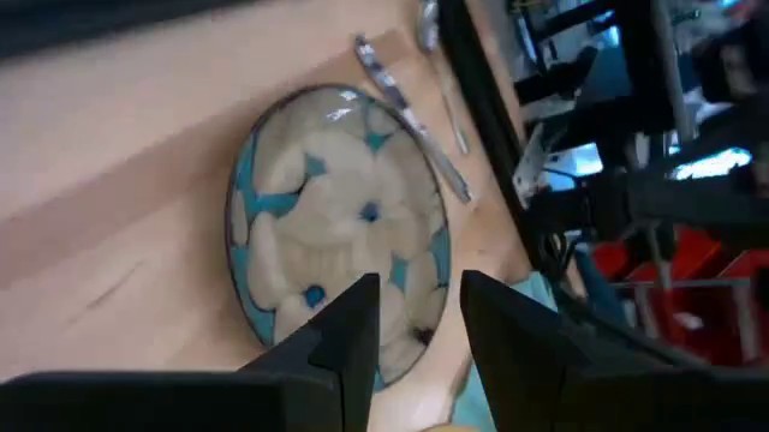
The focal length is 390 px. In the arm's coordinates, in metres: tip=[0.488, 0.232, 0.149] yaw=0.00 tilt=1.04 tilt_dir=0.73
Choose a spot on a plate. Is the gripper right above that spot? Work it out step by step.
Plate: at (338, 210)
Where the gripper would land: (194, 303)
Offset right in the picture ≈ 0.089 m
Offset up in the picture ≈ 0.067 m
Picture right, in the arm's axes = (cos(yaw), sin(yaw)) = (cos(0.00), sin(0.00)) = (1.000, 0.000)
Picture up, in the arm's axes = (-sin(yaw), cos(yaw)) = (0.000, 1.000)
Move = offset right × picture right + offset up × picture up = 0.089 × (1.000, 0.000) + 0.067 × (0.000, 1.000) = (0.089, 0.067) m
Target = tip + move = (0.488, 0.232) + (0.089, 0.067) = (0.577, 0.299) m
Distance to move = √(0.089² + 0.067²) = 0.111 m
Lined up (within 0.02 m)? 0.111 ≥ 0.02, so no
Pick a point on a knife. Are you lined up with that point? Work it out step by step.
Knife: at (377, 72)
Where the gripper would land: (194, 303)
Offset right in the picture ≈ 0.117 m
Offset up in the picture ≈ 0.189 m
Picture right, in the arm's axes = (cos(yaw), sin(yaw)) = (cos(0.00), sin(0.00)) = (1.000, 0.000)
Picture up, in the arm's axes = (-sin(yaw), cos(yaw)) = (0.000, 1.000)
Move = offset right × picture right + offset up × picture up = 0.117 × (1.000, 0.000) + 0.189 × (0.000, 1.000) = (0.117, 0.189) m
Target = tip + move = (0.488, 0.232) + (0.117, 0.189) = (0.605, 0.421) m
Distance to move = √(0.117² + 0.189²) = 0.222 m
Lined up (within 0.02 m)? 0.222 ≥ 0.02, so no
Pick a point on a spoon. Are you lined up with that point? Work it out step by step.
Spoon: at (428, 35)
Where the gripper would land: (194, 303)
Offset right in the picture ≈ 0.183 m
Offset up in the picture ≈ 0.266 m
Picture right, in the arm's axes = (cos(yaw), sin(yaw)) = (cos(0.00), sin(0.00)) = (1.000, 0.000)
Picture up, in the arm's axes = (-sin(yaw), cos(yaw)) = (0.000, 1.000)
Move = offset right × picture right + offset up × picture up = 0.183 × (1.000, 0.000) + 0.266 × (0.000, 1.000) = (0.183, 0.266) m
Target = tip + move = (0.488, 0.232) + (0.183, 0.266) = (0.671, 0.498) m
Distance to move = √(0.183² + 0.266²) = 0.323 m
Lined up (within 0.02 m)? 0.323 ≥ 0.02, so no
